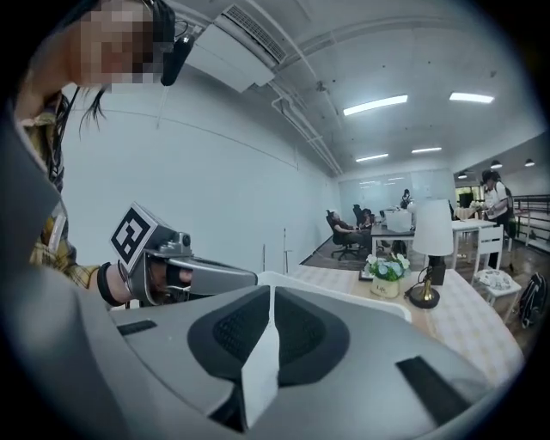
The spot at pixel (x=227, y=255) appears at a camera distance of 1.239 metres.
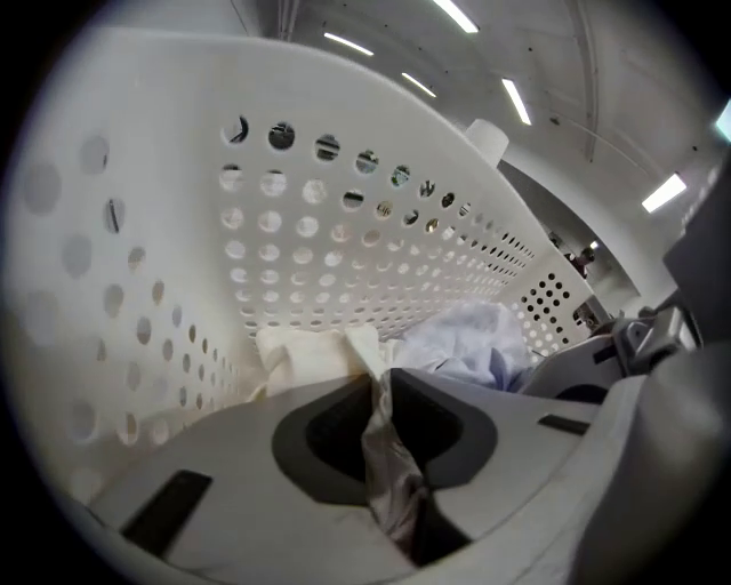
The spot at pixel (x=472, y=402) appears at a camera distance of 0.061 metres.
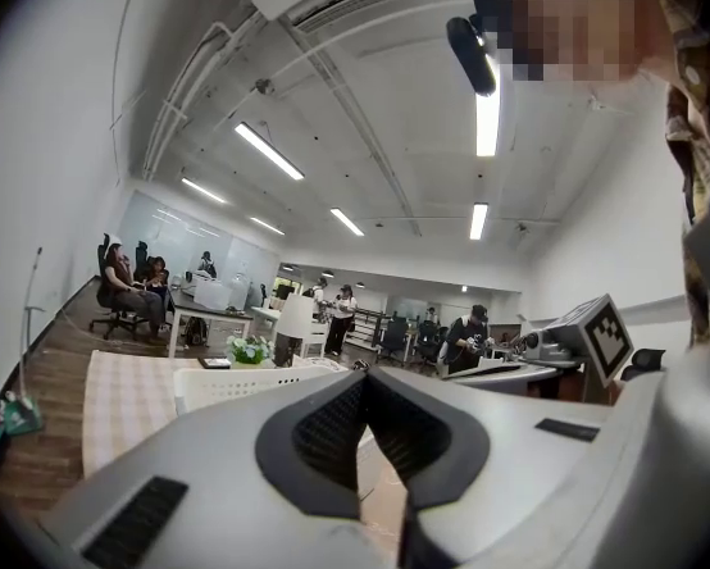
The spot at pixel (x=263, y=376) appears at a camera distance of 0.362 metres.
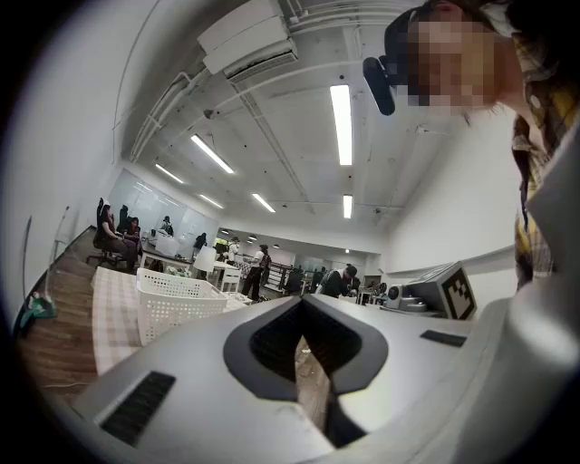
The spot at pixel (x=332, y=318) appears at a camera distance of 0.071 metres.
